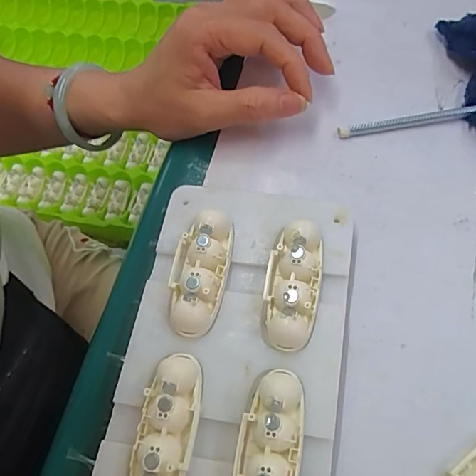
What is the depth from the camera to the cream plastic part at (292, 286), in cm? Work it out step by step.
Opposite edges: (303, 219), (281, 351)
True size across the line of sight ~ 6.3 cm
Apparent size = sqrt((303 - 281)**2 + (351 - 219)**2) = 134 px
Focal length ~ 440 px
Distance from the camera = focal length * true size / apparent size = 440 * 6.3 / 134 = 20.7 cm
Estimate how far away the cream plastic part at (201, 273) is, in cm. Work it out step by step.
Opposite edges: (214, 209), (184, 337)
True size across the line of sight ~ 6.3 cm
Apparent size = sqrt((214 - 184)**2 + (337 - 209)**2) = 131 px
Distance from the camera = focal length * true size / apparent size = 440 * 6.3 / 131 = 21.2 cm
